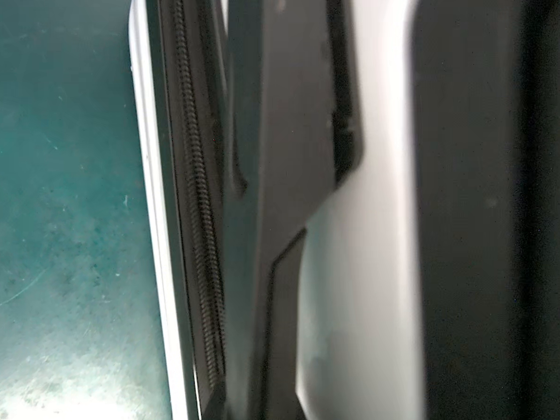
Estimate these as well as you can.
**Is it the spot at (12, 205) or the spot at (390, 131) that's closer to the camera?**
spot at (390, 131)

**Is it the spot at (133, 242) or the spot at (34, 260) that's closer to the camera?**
spot at (34, 260)

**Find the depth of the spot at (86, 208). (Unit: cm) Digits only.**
18.7

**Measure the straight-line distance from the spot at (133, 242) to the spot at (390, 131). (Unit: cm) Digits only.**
19.0

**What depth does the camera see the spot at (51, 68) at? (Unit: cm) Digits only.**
17.5

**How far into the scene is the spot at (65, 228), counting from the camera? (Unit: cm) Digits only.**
18.0

